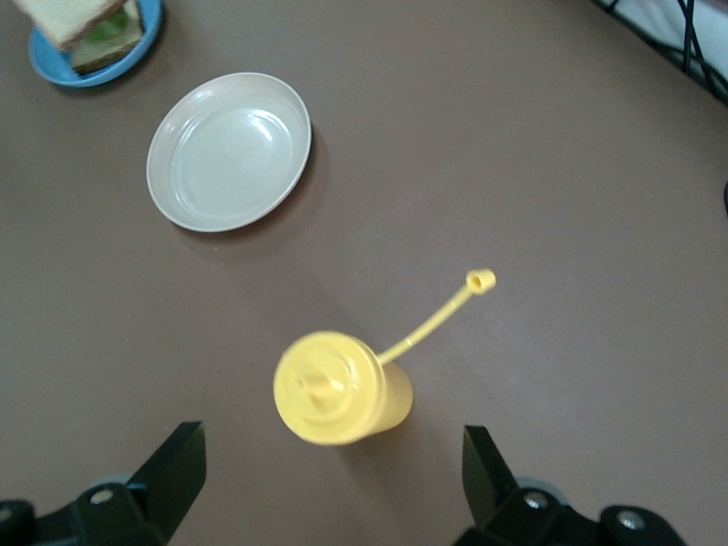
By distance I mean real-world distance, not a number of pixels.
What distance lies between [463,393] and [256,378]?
195mm

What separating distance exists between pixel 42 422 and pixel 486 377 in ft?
1.508

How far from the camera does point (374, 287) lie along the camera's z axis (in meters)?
0.424

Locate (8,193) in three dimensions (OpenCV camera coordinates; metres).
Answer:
(-0.467, -0.106, 0.569)

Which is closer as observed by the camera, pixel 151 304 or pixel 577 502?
pixel 577 502

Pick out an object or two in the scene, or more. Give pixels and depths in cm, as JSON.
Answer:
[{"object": "yellow squeeze bottle", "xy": [336, 390], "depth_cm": 23.4}]

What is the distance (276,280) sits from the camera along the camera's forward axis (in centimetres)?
44.8

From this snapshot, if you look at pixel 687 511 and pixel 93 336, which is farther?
pixel 93 336

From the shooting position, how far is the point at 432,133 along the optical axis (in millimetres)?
460

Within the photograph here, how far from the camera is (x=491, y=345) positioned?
38.7 centimetres

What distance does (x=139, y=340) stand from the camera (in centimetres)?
46.4

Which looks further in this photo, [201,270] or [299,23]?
[299,23]

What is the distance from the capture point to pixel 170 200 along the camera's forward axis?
1.605 feet

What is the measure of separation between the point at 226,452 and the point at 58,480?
0.186 meters

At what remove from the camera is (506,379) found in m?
0.376

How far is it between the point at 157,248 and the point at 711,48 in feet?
1.974

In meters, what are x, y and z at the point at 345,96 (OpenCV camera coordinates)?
(-0.024, -0.203, 0.497)

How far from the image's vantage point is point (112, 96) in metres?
0.579
